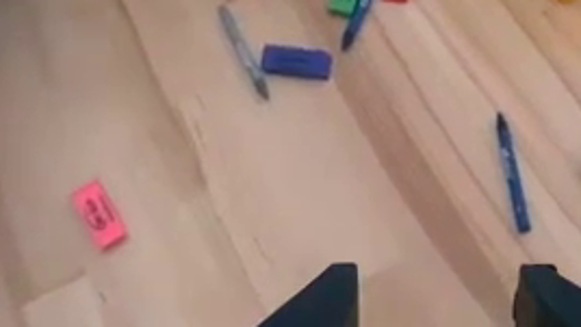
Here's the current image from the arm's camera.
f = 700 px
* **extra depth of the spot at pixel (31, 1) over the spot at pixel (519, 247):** 0.14 m
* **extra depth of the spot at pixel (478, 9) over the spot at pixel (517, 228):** 0.08 m
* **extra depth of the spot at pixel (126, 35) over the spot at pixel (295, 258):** 0.10 m
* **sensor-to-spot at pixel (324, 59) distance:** 0.51 m
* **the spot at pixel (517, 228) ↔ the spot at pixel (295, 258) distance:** 0.14 m
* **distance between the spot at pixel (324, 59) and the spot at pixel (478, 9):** 0.13 m
